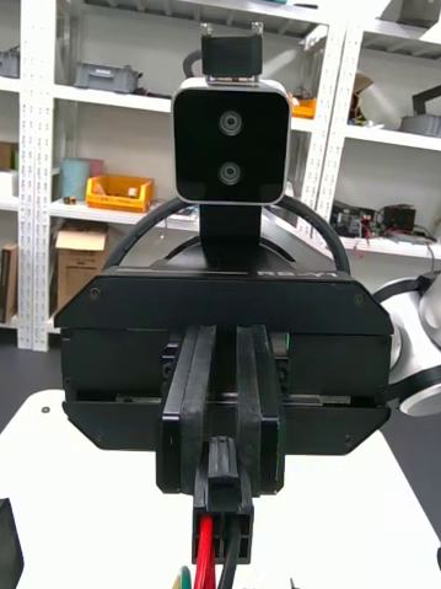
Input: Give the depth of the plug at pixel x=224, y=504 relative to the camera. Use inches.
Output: Approximately 4.0 in
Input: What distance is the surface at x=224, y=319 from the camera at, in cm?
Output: Approximately 16.9 cm
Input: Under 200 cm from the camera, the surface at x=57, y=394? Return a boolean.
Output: True
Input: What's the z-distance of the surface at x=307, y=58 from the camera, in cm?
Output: Approximately 290.8 cm
